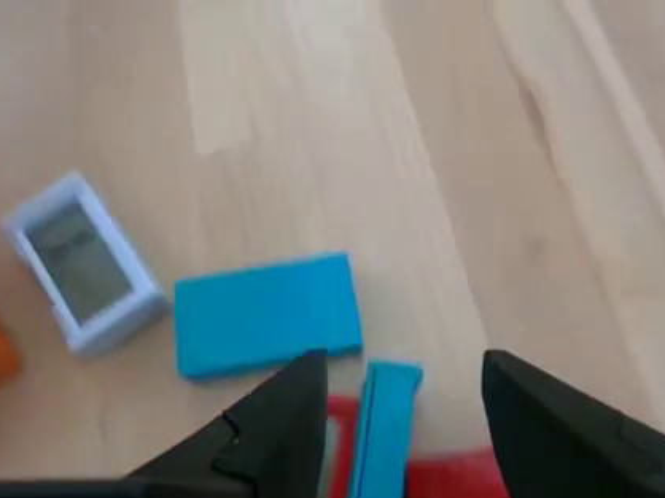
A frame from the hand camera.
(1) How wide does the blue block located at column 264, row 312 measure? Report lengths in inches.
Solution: 1.3 inches
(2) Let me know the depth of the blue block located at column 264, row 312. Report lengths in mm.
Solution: 174 millimeters
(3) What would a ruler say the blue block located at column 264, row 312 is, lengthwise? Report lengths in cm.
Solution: 6.1 centimeters
